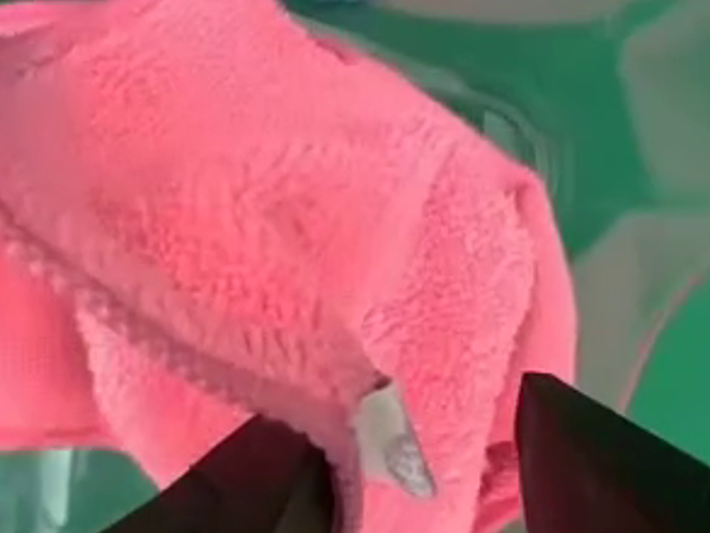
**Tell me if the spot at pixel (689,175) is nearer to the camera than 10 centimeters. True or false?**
false

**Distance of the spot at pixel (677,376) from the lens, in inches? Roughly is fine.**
10 inches

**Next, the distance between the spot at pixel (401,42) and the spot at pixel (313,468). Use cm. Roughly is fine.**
18 centimeters

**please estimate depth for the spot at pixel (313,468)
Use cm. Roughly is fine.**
8 centimeters

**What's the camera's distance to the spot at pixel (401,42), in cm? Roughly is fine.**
24 centimeters

